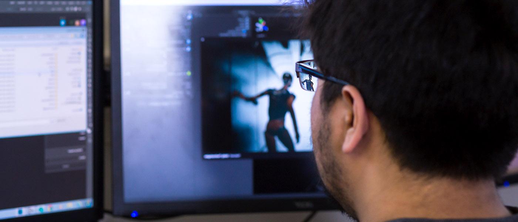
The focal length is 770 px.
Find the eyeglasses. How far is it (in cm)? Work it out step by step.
Position in the image: (311, 72)
Opposite edges: (295, 69), (348, 84)
Size in the image = sqrt((348 - 295)^2 + (84 - 69)^2) = 55 px
Actual size ≈ 6.5 cm
Distance = focal length * actual size / size in the image = 770 * 6.5 / 55 = 91.0 cm
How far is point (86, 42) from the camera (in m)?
1.059
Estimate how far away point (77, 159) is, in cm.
106.3
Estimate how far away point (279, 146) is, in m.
1.097
